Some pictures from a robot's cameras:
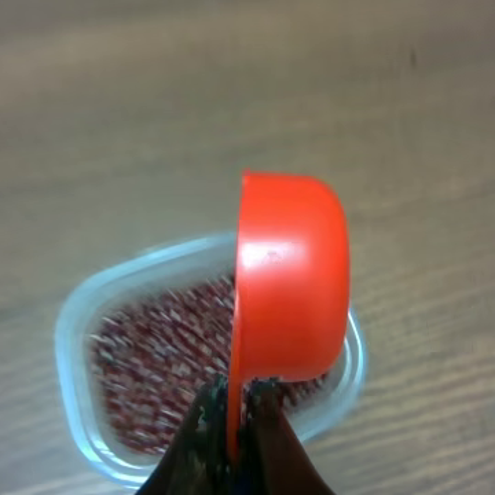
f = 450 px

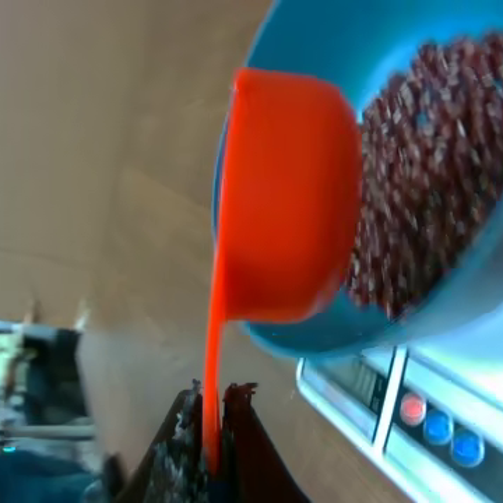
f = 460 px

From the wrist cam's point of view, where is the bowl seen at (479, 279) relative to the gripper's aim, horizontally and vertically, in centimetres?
right 6.2 centimetres / up 1.9 centimetres
